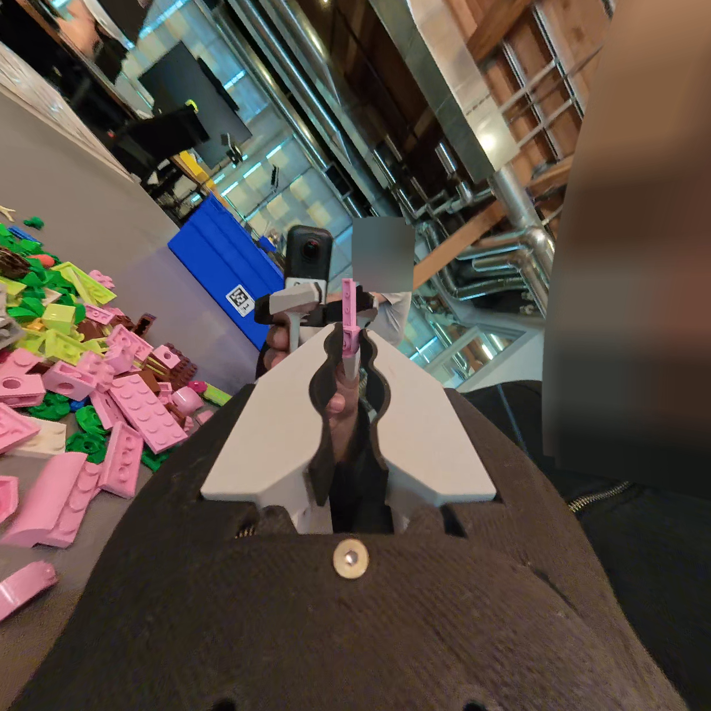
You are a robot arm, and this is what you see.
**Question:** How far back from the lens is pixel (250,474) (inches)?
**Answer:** Around 2.7 in.

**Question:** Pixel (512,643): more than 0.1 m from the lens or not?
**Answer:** No.

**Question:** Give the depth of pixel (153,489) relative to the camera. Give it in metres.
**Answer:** Around 0.065 m.

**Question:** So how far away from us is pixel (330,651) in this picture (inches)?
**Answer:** Around 1.6 in.

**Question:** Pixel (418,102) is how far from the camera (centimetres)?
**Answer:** Around 337.8 cm.

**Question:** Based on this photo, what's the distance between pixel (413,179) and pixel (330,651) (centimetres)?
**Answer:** Around 483.9 cm.

